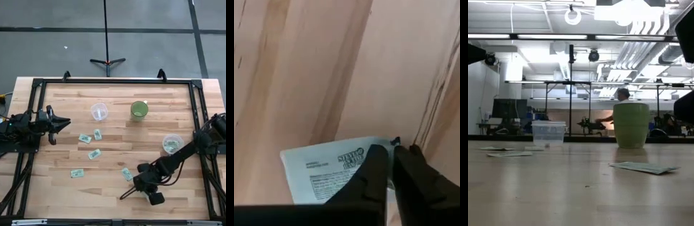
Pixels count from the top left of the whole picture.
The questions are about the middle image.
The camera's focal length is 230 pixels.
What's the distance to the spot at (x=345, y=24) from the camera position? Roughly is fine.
4 inches
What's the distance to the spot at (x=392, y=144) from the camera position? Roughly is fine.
4 inches
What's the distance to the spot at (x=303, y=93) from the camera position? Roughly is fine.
4 inches
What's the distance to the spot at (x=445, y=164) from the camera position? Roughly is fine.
3 inches
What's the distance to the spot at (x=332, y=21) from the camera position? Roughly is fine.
4 inches
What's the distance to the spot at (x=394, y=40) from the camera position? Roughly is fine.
3 inches
